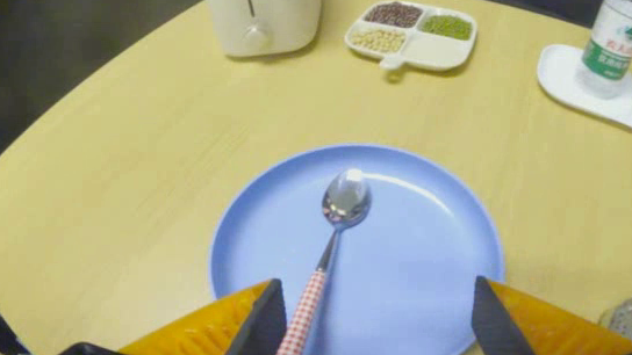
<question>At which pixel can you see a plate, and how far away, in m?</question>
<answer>column 426, row 263, 0.267 metres</answer>
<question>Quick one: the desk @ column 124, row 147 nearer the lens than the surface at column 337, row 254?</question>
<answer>No.</answer>
